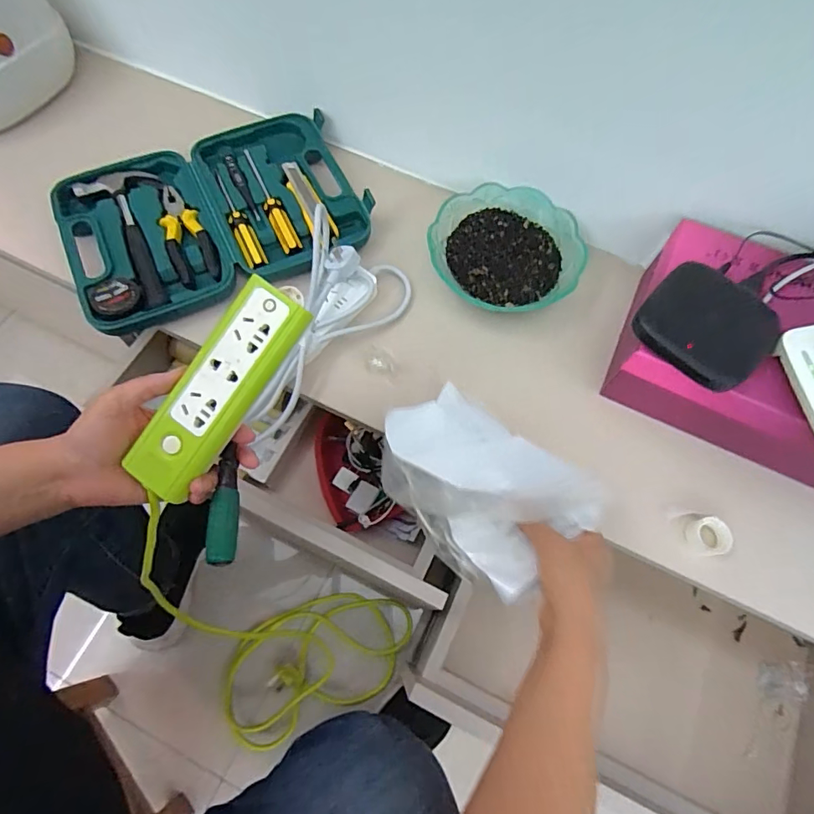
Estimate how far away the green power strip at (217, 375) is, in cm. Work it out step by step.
Endpoints: (284, 294), (147, 493)
Real size ≈ 18.1 cm
Apparent size = sqrt((284 - 147)^2 + (493 - 294)^2) = 242 px
Focal length ≈ 490 px
Depth = focal length * real size / apparent size = 490 * 18.1 / 242 = 36.6 cm
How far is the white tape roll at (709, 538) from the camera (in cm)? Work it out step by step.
Endpoints: (684, 536), (733, 536)
Real size ≈ 4.8 cm
Apparent size = 733 - 684 = 49 px
Depth = focal length * real size / apparent size = 490 * 4.8 / 49 = 48.0 cm
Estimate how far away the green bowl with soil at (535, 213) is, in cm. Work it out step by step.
Endpoints: (427, 248), (586, 248)
Real size ≈ 19.1 cm
Apparent size = 586 - 427 = 159 px
Depth = focal length * real size / apparent size = 490 * 19.1 / 159 = 58.9 cm
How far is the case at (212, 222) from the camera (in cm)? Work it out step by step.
Endpoints: (76, 294), (373, 195)
Real size ≈ 38.7 cm
Apparent size = sqrt((373 - 76)^2 + (294 - 195)^2) = 313 px
Depth = focal length * real size / apparent size = 490 * 38.7 / 313 = 60.6 cm
